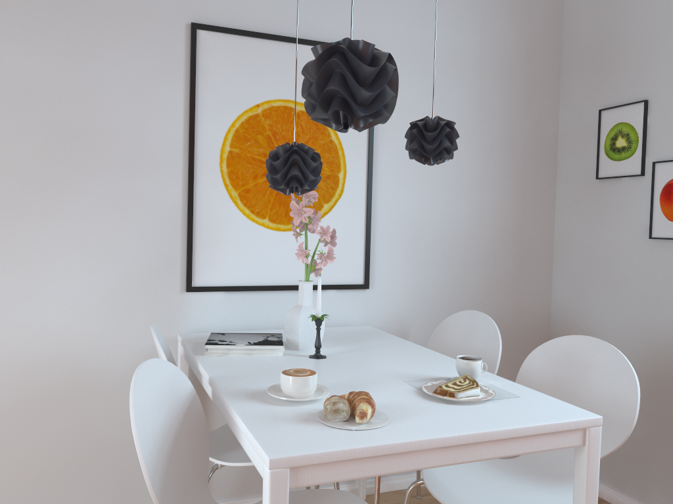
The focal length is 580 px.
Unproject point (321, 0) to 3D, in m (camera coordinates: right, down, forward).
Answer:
(0.01, -1.04, 2.46)

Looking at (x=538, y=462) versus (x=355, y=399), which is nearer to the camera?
(x=355, y=399)

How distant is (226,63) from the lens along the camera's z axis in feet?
7.61

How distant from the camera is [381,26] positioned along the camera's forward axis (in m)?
2.57

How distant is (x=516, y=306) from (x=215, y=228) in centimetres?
156

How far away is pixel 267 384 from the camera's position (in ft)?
5.25

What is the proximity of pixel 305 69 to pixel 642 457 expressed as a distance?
2140 mm

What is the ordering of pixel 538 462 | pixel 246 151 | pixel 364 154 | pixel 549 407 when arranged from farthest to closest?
pixel 364 154, pixel 246 151, pixel 538 462, pixel 549 407

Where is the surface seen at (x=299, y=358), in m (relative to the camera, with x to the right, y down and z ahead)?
(-0.06, 0.37, 1.91)

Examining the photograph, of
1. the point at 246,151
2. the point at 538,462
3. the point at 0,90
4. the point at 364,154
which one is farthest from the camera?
the point at 364,154

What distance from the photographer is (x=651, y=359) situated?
2.45 meters

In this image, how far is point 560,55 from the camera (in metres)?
2.94

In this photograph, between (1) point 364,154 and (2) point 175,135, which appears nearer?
(2) point 175,135

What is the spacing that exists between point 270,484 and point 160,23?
71.0 inches

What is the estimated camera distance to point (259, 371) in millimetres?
1731

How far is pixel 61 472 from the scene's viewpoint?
2174 millimetres

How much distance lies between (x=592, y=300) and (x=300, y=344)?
1529mm

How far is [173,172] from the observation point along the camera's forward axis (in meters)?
2.27

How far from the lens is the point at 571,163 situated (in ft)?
9.41

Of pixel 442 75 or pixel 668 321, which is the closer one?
pixel 668 321

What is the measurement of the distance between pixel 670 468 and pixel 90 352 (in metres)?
2.35

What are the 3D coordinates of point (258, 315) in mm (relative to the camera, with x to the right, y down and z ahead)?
(-251, 294, 2424)

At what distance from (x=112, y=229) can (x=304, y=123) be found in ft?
2.90
